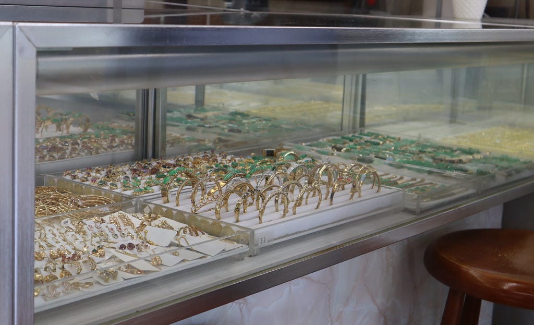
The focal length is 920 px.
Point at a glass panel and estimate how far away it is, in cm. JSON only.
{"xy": [252, 113], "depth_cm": 190.1}
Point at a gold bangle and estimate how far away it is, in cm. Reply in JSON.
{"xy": [276, 204], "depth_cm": 148.9}
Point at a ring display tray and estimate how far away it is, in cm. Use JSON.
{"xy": [304, 213], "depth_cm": 146.1}
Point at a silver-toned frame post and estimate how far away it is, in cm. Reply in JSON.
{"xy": [160, 122], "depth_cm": 174.2}
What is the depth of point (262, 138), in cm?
186.4
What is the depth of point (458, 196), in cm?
174.2
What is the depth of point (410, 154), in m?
1.84
